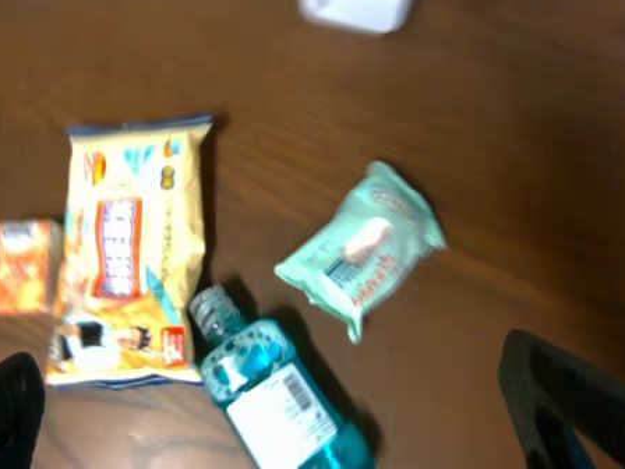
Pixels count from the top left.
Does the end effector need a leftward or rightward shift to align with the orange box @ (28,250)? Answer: Left
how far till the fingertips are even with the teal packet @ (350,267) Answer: 0.213 meters
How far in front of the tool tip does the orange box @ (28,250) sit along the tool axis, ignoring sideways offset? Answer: 0.247 meters
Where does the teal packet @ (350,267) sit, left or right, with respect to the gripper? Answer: Right
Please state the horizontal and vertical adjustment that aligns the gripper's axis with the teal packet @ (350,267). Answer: Right by 0.066 meters and down by 0.100 meters
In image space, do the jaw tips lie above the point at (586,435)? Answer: Yes
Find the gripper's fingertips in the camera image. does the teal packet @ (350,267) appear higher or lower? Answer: Higher
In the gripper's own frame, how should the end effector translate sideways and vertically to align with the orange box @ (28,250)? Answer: Left by 0.188 meters and down by 0.106 meters
